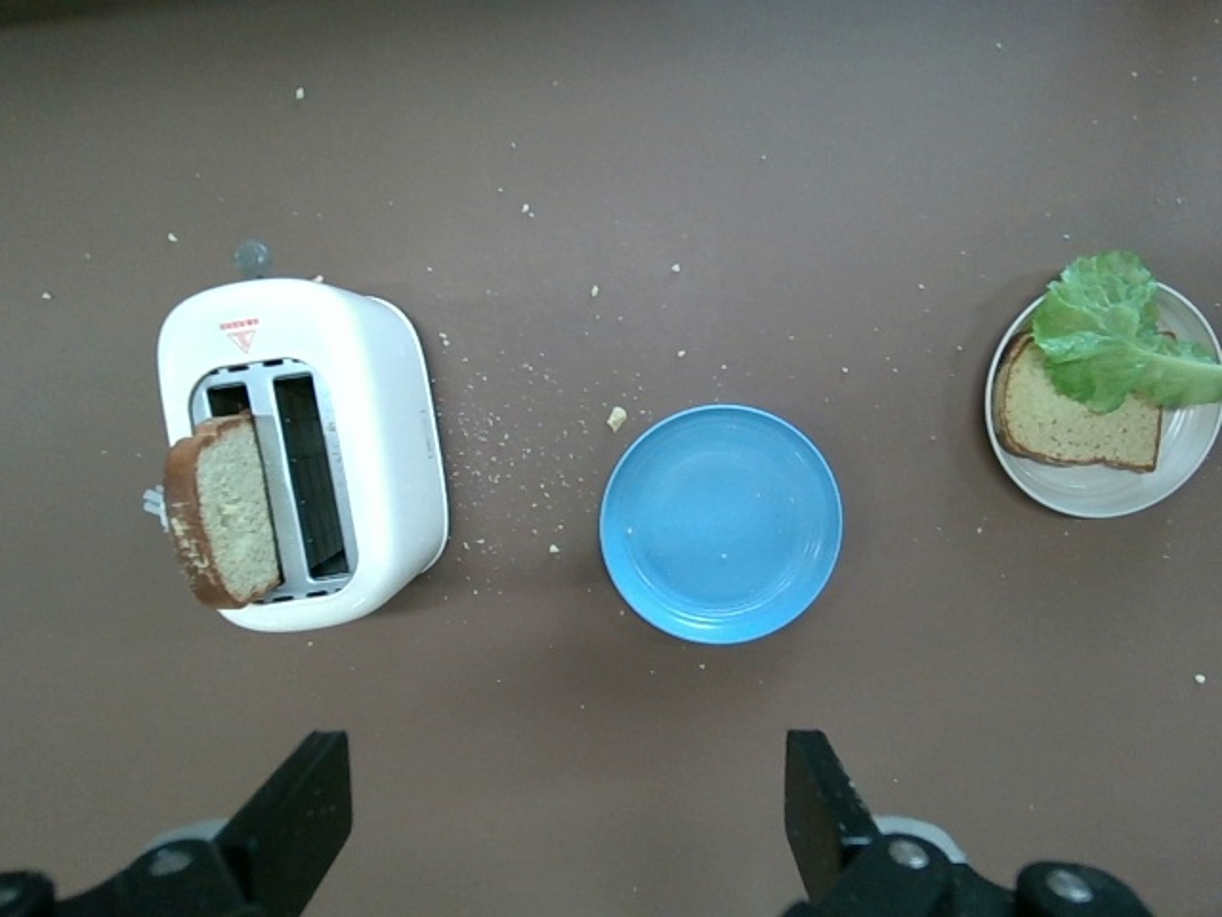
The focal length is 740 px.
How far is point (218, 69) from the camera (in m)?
0.582
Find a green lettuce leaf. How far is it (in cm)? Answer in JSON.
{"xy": [1116, 335], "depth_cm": 56.7}
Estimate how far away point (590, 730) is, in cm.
64.5
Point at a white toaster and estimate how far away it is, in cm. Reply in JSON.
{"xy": [375, 438], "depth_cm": 46.1}
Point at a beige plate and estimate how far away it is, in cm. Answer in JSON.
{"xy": [1108, 501], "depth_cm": 61.6}
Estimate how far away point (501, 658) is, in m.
0.637
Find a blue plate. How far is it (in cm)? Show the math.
Position in the image: (724, 522)
Edge pixels: (600, 525), (842, 525)
Span in the image = 842 - 600 = 242 px
Physical span ≈ 19.9 cm
Depth = focal length * physical span / span in the image = 740 * 19.9 / 242 = 60.9 cm
